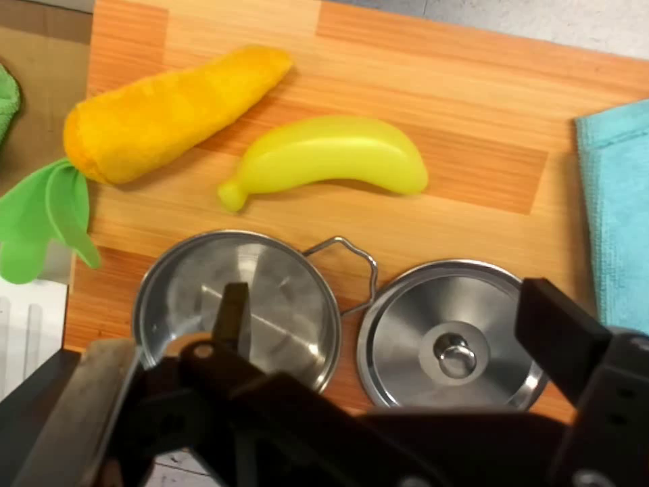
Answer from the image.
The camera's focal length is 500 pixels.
camera distance: the spot at pixel (595, 406) less than the spot at pixel (361, 283)? True or false?

True.

How far from the spot at pixel (361, 283) is the spot at pixel (35, 104) in cm?

25.8 centimeters.

Estimate the camera's range to the yellow banana at (329, 155). Report lengths in cm.

22.5 centimeters.

Tell me how far into the scene the orange carrot at (174, 115) sits, measured from the camera. Report lengths in cm.

21.5 centimeters.

What distance is the spot at pixel (618, 466) from the camera at in cm?

7.0 centimeters.

